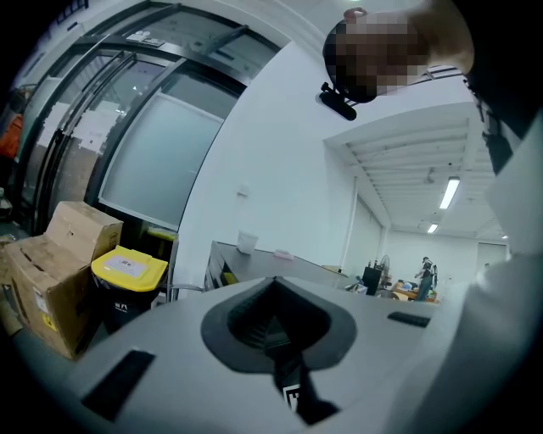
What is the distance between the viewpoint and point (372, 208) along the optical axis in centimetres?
286.0

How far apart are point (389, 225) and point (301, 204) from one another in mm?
4973

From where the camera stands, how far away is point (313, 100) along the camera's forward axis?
1391 millimetres

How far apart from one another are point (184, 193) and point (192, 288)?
3.137ft

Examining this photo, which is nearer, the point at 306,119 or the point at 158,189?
the point at 158,189

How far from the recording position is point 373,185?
7.749ft

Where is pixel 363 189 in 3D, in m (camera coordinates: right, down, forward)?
(1.906, -0.545, 2.290)

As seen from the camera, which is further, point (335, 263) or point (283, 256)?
point (335, 263)

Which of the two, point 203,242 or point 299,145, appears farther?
point 299,145

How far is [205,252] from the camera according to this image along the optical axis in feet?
2.837

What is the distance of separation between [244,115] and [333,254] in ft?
6.735

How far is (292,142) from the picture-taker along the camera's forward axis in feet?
4.018

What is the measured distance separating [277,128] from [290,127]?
183 millimetres

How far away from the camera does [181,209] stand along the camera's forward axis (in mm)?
1017

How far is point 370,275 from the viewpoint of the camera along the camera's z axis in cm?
215.3

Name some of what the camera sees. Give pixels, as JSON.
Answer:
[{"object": "yellow-lidded bin", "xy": [127, 272]}]

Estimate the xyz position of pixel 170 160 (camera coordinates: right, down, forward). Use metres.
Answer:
(-0.910, -0.498, 0.926)

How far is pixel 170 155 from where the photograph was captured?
3.031ft
